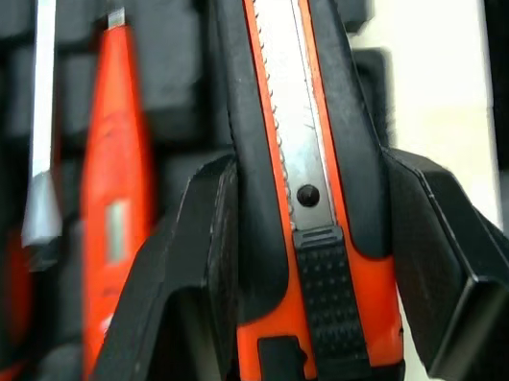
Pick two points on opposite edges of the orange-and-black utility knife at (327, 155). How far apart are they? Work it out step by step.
Actual span ≈ 3.2 cm
Opposite edges: (240, 162), (380, 152)
Span in the image = √((380 - 240)² + (162 - 152)²) = 140 px
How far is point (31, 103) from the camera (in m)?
0.102
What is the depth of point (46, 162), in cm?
9.8
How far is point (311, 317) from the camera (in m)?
0.078
